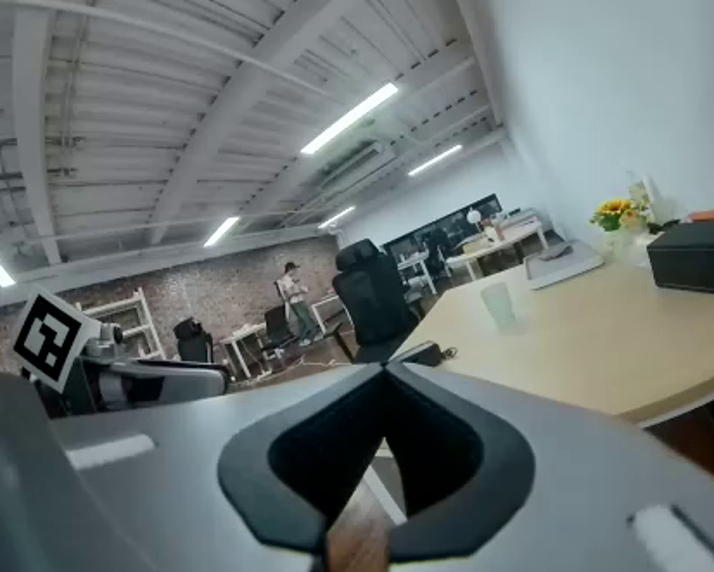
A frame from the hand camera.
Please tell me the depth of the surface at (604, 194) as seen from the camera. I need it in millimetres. Approximately 1059 millimetres.
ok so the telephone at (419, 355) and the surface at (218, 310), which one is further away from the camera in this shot Probably the surface at (218, 310).
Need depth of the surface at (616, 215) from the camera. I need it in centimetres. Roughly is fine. Looks like 53 centimetres.
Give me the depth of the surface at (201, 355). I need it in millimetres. Depth: 2181 millimetres.
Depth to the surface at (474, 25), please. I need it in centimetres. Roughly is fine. It's roughly 143 centimetres from the lens.
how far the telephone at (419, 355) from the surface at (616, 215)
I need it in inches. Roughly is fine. About 28 inches.
